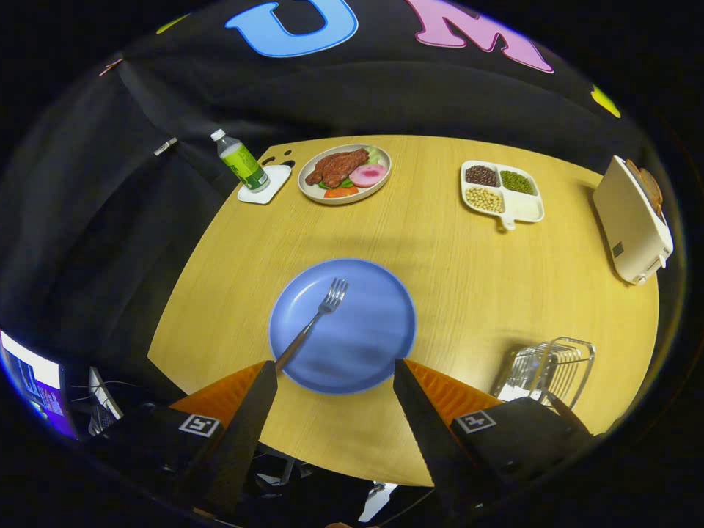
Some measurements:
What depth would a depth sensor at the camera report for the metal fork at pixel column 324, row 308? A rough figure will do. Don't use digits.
Three hundred thirty-eight millimetres
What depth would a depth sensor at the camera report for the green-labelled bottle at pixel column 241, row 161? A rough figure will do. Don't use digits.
Four hundred seventy-three millimetres
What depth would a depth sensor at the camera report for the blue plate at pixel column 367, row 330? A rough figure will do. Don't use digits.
Three hundred nine millimetres
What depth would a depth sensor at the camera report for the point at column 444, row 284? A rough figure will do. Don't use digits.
Three hundred twenty millimetres
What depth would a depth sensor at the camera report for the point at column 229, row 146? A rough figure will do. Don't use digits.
Four hundred thirty millimetres
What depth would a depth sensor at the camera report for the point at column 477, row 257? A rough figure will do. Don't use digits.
Three hundred twenty-nine millimetres
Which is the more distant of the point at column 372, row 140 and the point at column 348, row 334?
The point at column 372, row 140
